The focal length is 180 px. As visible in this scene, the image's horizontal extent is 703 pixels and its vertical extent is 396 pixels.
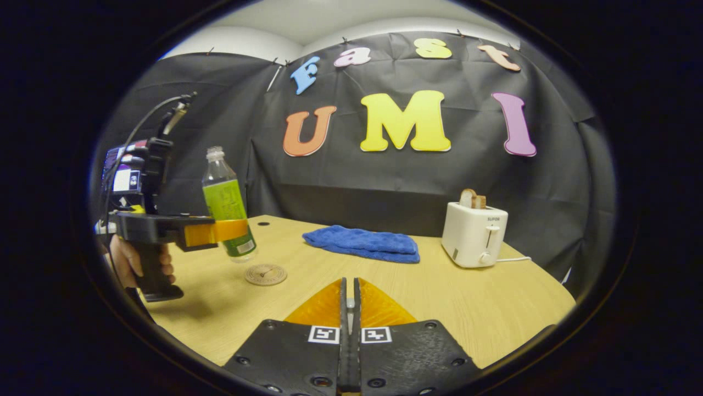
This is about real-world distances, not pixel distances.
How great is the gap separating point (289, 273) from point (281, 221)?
19.12 inches

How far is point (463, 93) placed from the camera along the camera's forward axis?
477 millimetres

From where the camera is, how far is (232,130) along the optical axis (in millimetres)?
797

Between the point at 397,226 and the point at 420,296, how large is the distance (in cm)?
40.6

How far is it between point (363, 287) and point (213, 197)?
22.9cm

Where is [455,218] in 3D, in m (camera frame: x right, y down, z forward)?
(0.294, 0.050, 0.443)

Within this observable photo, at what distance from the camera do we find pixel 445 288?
0.283 meters

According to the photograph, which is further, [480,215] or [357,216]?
[357,216]

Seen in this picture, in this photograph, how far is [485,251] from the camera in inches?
12.68

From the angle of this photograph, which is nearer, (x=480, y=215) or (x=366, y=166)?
(x=480, y=215)

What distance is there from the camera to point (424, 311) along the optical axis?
8.68 inches

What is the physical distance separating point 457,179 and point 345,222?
1.610 ft

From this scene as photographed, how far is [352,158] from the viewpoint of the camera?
0.713m

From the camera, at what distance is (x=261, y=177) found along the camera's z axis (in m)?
0.933

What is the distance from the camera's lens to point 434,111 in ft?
1.815

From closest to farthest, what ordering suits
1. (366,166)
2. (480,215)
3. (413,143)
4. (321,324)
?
(321,324)
(480,215)
(413,143)
(366,166)

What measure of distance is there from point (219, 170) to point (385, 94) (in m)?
0.744

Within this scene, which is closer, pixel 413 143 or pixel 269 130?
pixel 413 143

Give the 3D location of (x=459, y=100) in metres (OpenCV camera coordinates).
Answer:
(0.427, -0.467, 0.493)

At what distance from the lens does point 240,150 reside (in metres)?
0.881

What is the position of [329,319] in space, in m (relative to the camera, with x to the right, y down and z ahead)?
(-0.014, 0.079, 0.082)

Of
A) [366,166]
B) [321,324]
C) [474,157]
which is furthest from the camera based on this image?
[366,166]

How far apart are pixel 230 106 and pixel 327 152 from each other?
79.9 cm
